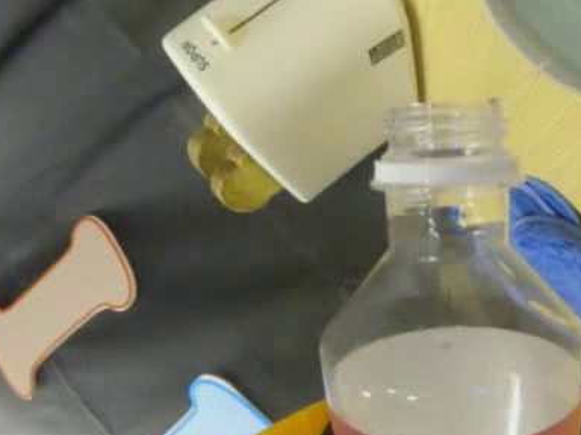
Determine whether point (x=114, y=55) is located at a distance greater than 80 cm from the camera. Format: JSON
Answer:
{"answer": false}
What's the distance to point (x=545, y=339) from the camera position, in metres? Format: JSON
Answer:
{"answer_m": 0.088}
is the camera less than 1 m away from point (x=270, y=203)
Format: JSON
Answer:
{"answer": true}
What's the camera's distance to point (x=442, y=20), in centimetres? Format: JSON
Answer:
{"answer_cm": 31.4}
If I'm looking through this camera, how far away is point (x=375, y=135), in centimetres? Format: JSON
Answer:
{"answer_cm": 47.2}
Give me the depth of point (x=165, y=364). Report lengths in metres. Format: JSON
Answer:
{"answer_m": 0.553}
